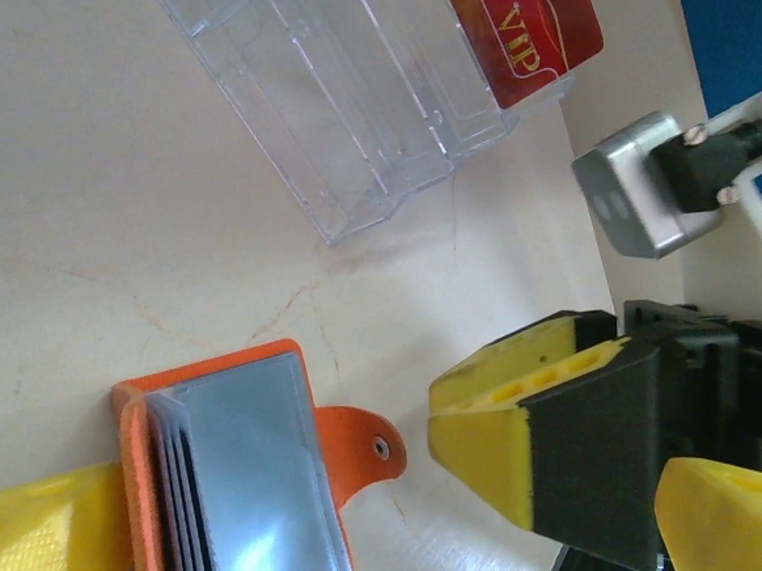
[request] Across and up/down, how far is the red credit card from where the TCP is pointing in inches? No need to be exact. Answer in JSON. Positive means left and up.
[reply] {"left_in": -2, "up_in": 3}
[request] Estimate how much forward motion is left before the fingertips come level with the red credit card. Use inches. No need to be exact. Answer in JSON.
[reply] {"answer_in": 7}
